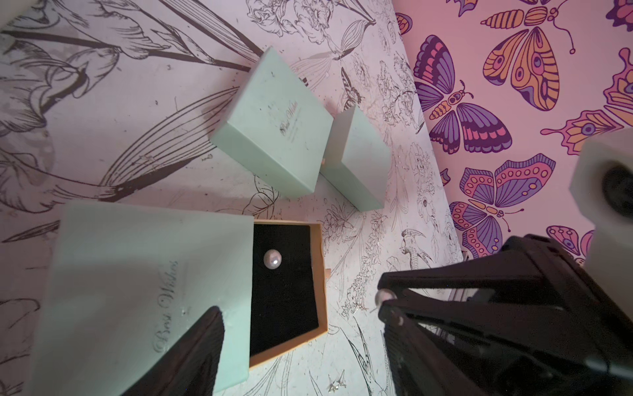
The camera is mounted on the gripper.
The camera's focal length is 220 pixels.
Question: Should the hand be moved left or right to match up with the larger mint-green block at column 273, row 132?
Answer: left

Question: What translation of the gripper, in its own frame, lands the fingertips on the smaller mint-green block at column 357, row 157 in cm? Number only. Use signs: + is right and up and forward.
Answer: (6.0, 0.8, 18.5)

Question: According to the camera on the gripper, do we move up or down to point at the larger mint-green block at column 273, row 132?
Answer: up

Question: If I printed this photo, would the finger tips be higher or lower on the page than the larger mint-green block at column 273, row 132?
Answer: Lower

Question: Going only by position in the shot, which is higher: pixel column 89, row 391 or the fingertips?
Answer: The fingertips

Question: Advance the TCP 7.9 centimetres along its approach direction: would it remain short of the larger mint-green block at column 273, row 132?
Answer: Yes

